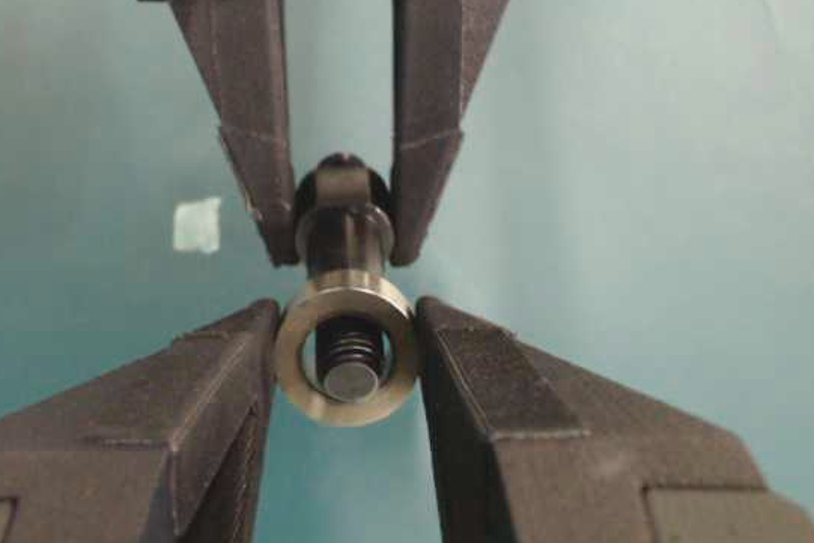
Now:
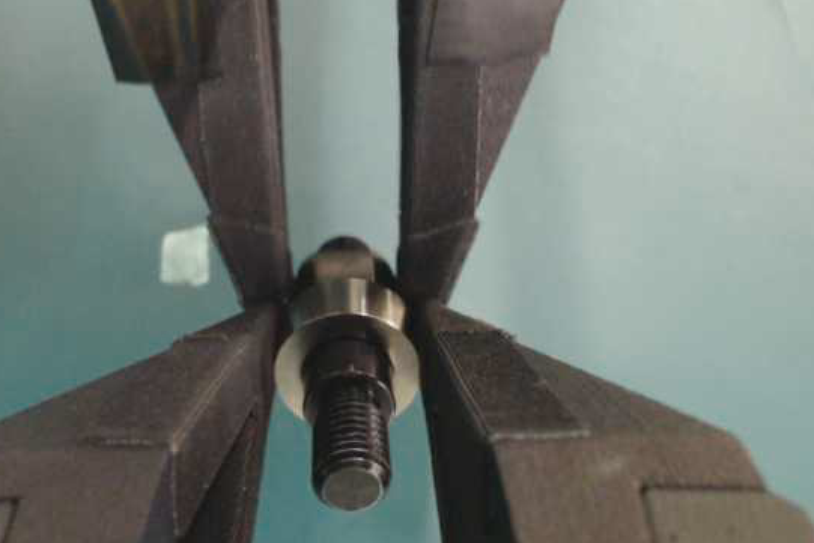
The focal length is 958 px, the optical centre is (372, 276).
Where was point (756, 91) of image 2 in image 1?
[739, 59]
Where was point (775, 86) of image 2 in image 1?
[758, 55]
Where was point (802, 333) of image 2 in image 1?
[781, 286]
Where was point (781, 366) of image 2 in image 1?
[761, 317]
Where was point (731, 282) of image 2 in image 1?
[714, 238]
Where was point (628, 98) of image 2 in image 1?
[615, 65]
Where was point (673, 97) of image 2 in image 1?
[659, 64]
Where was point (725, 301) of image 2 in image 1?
[708, 256]
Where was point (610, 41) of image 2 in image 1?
[598, 11]
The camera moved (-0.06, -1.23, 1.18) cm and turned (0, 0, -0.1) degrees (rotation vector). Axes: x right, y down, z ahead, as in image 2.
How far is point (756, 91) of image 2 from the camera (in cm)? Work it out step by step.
In image 1: (739, 59)
Lens distortion: small
Corrected for the turn = (739, 59) rotated by (0, 0, 0.1) degrees = (739, 60)
Disparity in y = 60 - 91 = -31 px
Pixels from centre = 60 - 276 = -216 px
Depth = (focal length * move down - pixels from centre * move ahead) / disparity = (958 * (-1.23) - (-216) * 1.18) / (-31) = (-1178.34 - (-254.88)) / (-31) = -923.46 / (-31) = 29.8 cm
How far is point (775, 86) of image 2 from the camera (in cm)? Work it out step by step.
In image 1: (758, 55)
Lens distortion: small
Corrected for the turn = (758, 55) rotated by (0, 0, 0.1) degrees = (758, 56)
Disparity in y = 56 - 86 = -30 px
Pixels from centre = 56 - 276 = -220 px
Depth = (focal length * move down - pixels from centre * move ahead) / disparity = (958 * (-1.23) - (-220) * 1.18) / (-30) = (-1178.34 - (-259.6)) / (-30) = -918.74 / (-30) = 30.6 cm
